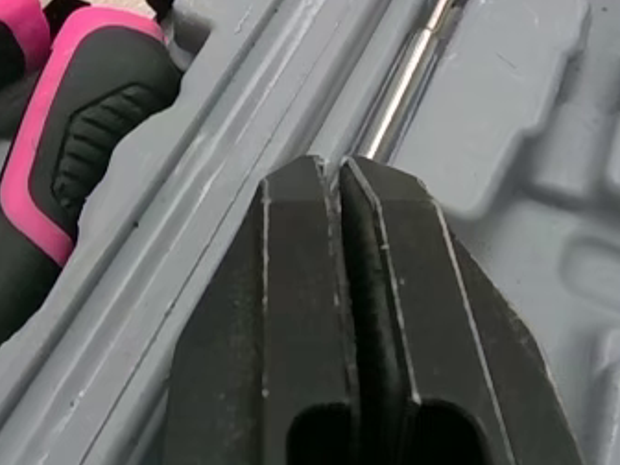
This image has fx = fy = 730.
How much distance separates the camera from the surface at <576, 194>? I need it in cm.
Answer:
12.1 cm.
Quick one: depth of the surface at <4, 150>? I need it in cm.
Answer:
12.1 cm.
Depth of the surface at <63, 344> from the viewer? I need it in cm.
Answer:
8.7 cm.
